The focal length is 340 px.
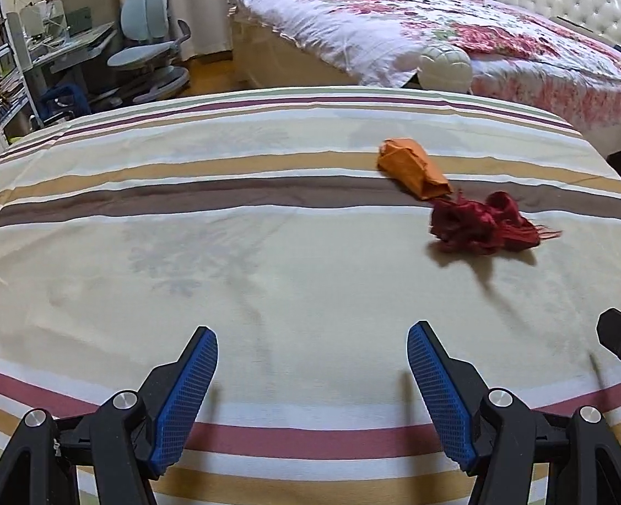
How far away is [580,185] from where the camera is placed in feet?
0.678

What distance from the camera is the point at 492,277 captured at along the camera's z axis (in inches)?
6.02

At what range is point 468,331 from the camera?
0.441 ft

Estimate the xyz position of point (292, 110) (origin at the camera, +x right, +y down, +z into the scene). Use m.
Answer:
(-0.016, -0.124, 0.278)

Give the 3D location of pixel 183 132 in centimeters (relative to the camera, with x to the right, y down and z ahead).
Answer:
(-10.9, -10.3, 26.3)

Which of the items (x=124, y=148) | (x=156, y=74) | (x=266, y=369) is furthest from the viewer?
(x=156, y=74)

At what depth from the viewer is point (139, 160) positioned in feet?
0.776

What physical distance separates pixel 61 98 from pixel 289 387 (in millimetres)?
1975

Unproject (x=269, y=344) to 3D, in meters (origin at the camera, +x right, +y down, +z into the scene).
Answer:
(-0.017, 0.038, 0.135)

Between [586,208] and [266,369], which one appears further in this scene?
[586,208]

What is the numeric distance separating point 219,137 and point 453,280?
203 mm

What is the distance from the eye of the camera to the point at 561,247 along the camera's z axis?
6.43 inches

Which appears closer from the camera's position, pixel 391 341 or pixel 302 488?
pixel 302 488

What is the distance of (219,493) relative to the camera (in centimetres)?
9.4

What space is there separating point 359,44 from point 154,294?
22.28 inches

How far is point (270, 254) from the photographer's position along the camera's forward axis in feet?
0.550

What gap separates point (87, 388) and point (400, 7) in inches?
37.73

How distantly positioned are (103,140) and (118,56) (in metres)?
2.033

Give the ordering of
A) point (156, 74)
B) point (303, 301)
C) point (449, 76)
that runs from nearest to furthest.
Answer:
1. point (303, 301)
2. point (449, 76)
3. point (156, 74)

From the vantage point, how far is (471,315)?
0.140 meters

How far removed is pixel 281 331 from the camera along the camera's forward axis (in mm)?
139

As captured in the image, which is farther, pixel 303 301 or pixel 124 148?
pixel 124 148

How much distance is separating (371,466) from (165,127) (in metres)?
0.299
